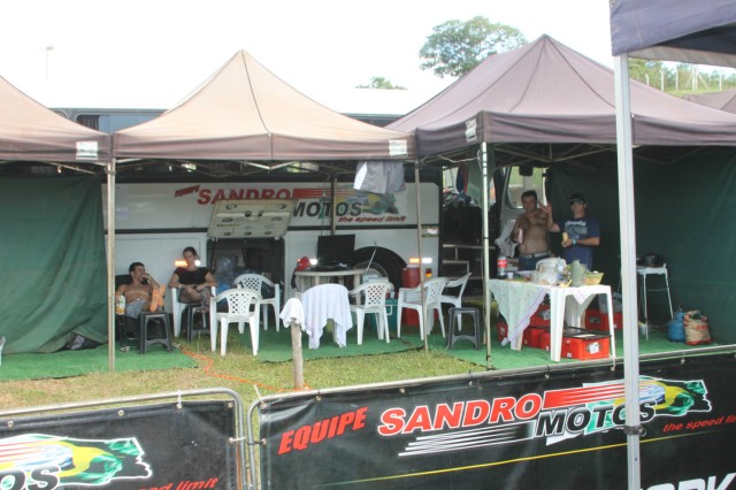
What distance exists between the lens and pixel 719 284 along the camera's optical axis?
8.29 meters

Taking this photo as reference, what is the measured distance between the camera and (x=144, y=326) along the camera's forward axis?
7883mm

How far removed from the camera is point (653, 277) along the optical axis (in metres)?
9.10

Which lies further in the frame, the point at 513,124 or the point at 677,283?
the point at 677,283

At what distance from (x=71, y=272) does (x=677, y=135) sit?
6.76 m

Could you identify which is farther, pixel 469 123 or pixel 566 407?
pixel 469 123

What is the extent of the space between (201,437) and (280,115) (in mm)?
5212

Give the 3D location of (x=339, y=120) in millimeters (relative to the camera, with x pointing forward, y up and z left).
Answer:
(7957, 1380, 312)

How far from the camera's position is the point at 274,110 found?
7816 millimetres

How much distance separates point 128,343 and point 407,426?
19.8 ft

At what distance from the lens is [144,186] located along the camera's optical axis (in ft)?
30.5

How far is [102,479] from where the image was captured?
2.83 metres

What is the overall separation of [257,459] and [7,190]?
6387mm

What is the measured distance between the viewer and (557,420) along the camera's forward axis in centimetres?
338

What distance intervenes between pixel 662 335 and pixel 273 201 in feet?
17.2

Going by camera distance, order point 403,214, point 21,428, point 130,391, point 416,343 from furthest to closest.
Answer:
point 403,214 > point 416,343 > point 130,391 > point 21,428

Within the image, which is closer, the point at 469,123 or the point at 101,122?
the point at 469,123

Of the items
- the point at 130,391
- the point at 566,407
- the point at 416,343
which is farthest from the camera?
the point at 416,343

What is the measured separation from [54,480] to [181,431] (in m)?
0.50

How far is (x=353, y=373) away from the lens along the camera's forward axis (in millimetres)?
6895

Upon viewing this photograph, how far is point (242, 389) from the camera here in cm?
631

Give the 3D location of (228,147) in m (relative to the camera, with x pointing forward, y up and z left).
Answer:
(6.93, 0.94, 1.35)

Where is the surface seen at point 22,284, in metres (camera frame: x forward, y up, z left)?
(8.13, -0.45, 3.91)
